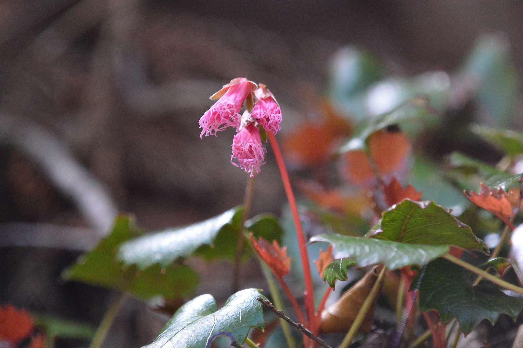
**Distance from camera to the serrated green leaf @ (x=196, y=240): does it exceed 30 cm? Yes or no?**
No

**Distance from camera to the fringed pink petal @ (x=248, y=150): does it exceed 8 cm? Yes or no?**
Yes

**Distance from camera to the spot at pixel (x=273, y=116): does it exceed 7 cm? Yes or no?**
Yes

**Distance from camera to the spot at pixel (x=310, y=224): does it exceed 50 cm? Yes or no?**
No

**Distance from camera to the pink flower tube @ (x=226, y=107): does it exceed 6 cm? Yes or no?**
Yes

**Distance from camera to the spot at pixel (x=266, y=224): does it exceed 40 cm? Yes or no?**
No

